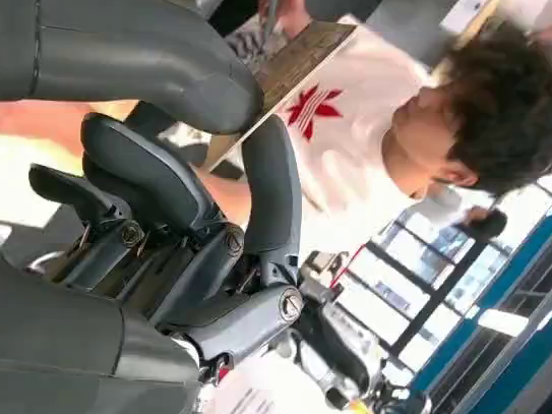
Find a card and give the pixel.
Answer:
(300, 57)

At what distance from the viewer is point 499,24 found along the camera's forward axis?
2.846 meters

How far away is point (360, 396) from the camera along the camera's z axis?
1.811m

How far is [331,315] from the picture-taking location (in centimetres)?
197.9

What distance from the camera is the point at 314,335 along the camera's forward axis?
1882 millimetres

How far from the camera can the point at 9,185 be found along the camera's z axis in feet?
1.701

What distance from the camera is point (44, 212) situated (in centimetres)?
59.3

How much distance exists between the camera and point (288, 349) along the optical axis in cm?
176.2
